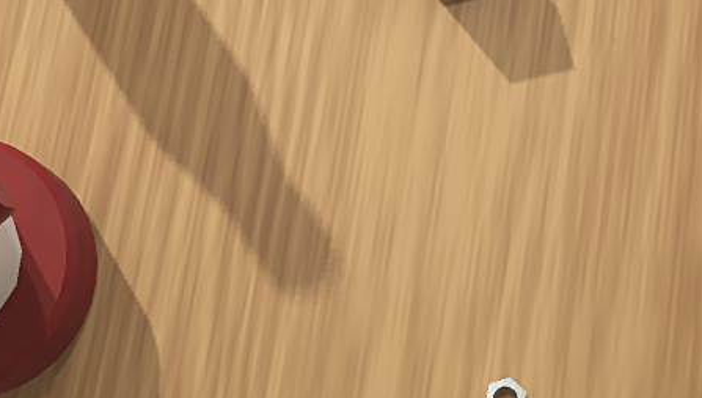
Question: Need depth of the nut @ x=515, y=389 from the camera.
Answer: 53.1 centimeters

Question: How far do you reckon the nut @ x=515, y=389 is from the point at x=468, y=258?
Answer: 6.2 centimeters

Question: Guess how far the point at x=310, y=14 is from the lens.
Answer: 58.7 centimeters

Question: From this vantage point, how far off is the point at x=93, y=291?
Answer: 56.4 centimeters

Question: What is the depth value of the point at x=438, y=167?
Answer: 56.4 centimeters

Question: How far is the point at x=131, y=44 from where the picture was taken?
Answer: 59.3 centimeters

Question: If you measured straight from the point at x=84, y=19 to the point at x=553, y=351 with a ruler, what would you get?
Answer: 27.2 centimeters

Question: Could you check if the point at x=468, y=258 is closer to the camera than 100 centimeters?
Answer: yes

